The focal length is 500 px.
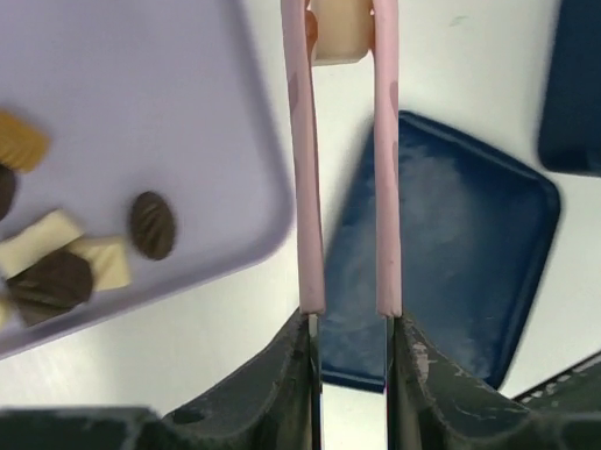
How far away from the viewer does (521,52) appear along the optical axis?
0.355m

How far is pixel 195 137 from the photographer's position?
0.282 metres

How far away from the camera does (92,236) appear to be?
0.891 ft

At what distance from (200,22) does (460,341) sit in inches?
11.03

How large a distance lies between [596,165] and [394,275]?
277 mm

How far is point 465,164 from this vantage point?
0.350 metres

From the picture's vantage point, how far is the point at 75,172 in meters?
0.265

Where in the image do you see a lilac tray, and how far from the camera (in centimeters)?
(91,59), 26.0 centimeters

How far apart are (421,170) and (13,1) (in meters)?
0.237

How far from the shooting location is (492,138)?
35.8 centimetres

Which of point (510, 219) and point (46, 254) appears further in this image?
point (510, 219)

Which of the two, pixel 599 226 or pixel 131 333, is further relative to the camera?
pixel 599 226

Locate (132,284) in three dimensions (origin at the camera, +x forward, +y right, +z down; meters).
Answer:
(0.280, -0.089, 0.032)

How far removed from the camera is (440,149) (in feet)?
1.114

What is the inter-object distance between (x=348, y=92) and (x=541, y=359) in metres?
0.288

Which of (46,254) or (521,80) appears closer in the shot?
(46,254)

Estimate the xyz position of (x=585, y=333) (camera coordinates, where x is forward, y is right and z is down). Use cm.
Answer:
(43.2, 26.2, 10.0)

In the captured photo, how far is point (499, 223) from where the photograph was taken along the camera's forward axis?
14.56 inches
